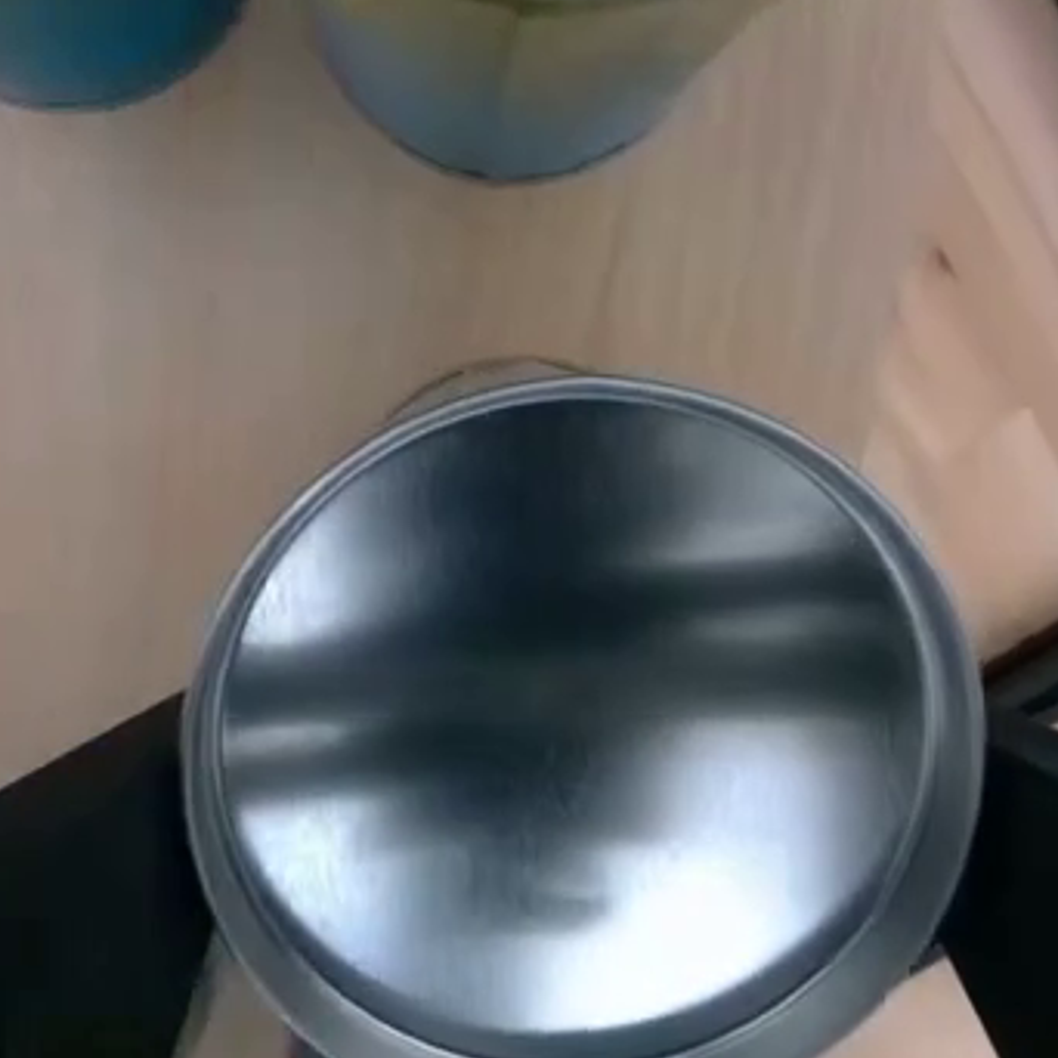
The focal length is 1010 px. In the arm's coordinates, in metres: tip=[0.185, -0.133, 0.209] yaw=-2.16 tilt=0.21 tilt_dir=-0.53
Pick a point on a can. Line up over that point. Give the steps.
Can: at (573, 737)
Going straight down, the gripper lands at: (582, 712)
Error right in the image ~ -0.003 m
Error up in the image ~ 0.006 m (as if seen from straight overhead; perspective puts the point's pixel below the landing spot)
Image right, in the arm's axes = (cos(yaw), sin(yaw)) = (cos(-2.16), sin(-2.16)) = (-0.556, -0.831)
Image up, in the arm's axes = (-sin(yaw), cos(yaw)) = (0.831, -0.556)
Move = error right * image right + error up * image up = -0.003 * (-0.556, -0.831) + 0.006 * (0.831, -0.556) = (0.007, -0.001) m
New position = tip + move = (0.185, -0.133) + (0.007, -0.001) = (0.192, -0.134) m
Length of the move = sqrt(0.007**2 + (-0.001)**2) = 0.007 m
Lined up before moving (within 0.02 m)? 0.007 < 0.02, so yes
